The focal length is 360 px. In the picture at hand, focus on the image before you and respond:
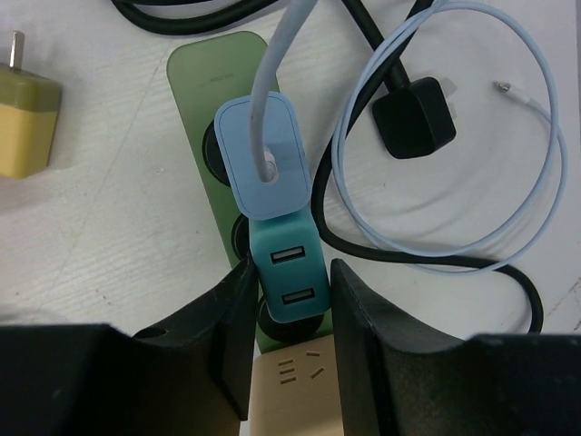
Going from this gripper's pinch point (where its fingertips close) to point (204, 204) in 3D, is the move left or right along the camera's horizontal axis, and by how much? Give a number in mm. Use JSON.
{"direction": "left", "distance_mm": 50}

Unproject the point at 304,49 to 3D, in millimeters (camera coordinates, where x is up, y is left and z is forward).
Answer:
(89, -3, 181)

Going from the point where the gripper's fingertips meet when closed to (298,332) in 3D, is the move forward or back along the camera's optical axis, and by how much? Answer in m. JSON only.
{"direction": "forward", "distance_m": 0.045}

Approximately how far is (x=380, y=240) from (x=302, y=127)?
0.081 m

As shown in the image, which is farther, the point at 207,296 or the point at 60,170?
the point at 60,170

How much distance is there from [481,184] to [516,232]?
0.047 metres

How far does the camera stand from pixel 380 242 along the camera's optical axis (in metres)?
0.221

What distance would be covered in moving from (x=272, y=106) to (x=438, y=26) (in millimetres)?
130

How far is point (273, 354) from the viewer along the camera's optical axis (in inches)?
7.55

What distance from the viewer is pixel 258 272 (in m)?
0.133

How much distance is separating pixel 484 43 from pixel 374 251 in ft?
0.429

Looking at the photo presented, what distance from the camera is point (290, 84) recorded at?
185 millimetres

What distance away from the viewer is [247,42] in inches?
5.92

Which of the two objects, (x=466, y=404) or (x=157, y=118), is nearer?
(x=466, y=404)

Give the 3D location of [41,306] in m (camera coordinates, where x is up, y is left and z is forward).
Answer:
(-0.047, 0.146, 0.200)

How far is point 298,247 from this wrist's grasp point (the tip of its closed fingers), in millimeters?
22

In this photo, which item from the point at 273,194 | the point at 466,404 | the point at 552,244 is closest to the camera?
the point at 466,404

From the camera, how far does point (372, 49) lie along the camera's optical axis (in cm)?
17.4

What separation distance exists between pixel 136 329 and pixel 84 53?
0.152 metres

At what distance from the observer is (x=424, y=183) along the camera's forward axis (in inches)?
8.47

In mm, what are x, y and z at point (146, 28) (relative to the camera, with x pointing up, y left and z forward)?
(90, 70, 162)

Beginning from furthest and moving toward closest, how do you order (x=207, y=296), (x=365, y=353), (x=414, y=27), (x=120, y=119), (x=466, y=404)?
1. (x=120, y=119)
2. (x=414, y=27)
3. (x=207, y=296)
4. (x=365, y=353)
5. (x=466, y=404)

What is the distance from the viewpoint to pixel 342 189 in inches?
7.66

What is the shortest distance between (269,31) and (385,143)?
83 mm

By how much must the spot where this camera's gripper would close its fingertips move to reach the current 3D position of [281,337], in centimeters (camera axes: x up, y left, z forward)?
(-4.4, 0.7, 4.5)

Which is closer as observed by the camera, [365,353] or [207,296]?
[365,353]

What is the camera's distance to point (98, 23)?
0.537 ft
